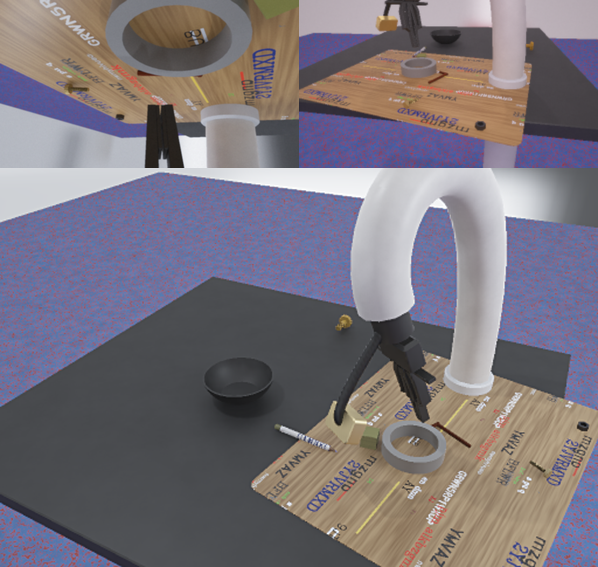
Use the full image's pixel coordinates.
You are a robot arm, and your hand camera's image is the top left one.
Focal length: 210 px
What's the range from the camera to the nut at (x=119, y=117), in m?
0.414 m
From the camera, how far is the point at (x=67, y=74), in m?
0.265 m
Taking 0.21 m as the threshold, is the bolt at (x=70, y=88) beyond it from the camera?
yep
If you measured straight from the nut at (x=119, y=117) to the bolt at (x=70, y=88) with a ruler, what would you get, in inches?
5.8 in
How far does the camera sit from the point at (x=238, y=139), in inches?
11.5 in
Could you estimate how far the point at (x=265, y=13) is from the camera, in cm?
10.9 cm
